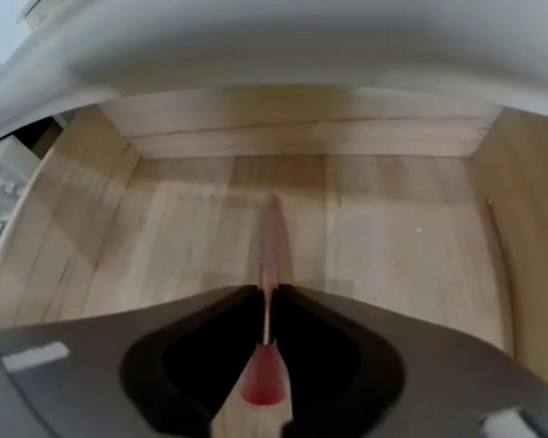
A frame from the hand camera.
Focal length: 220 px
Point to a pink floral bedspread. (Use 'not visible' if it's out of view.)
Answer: not visible
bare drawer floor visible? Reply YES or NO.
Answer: YES.
